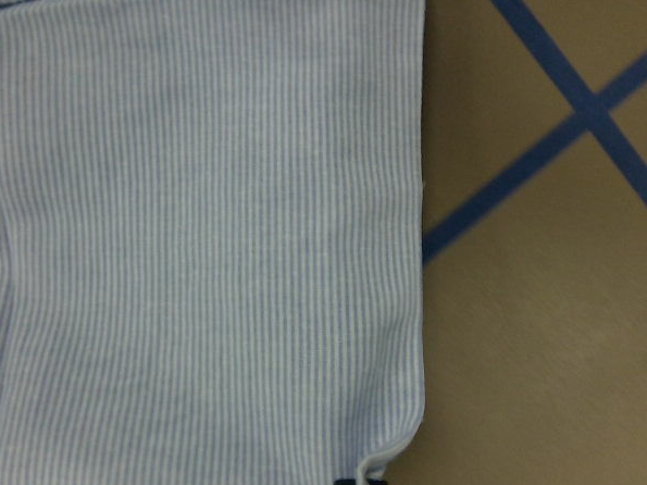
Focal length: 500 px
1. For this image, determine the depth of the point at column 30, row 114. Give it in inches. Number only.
7.5
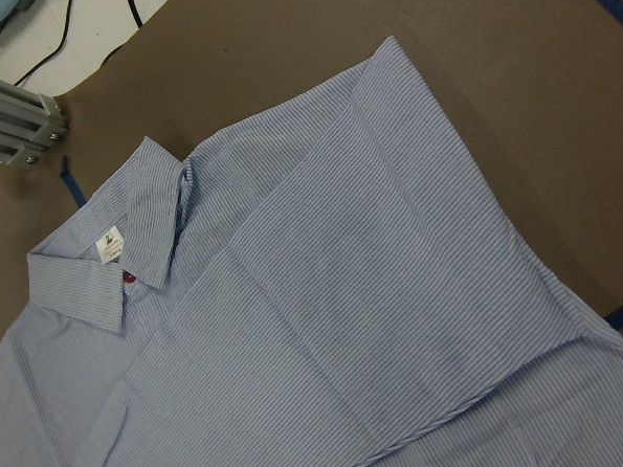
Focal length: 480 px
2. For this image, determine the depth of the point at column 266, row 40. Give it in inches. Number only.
15.0
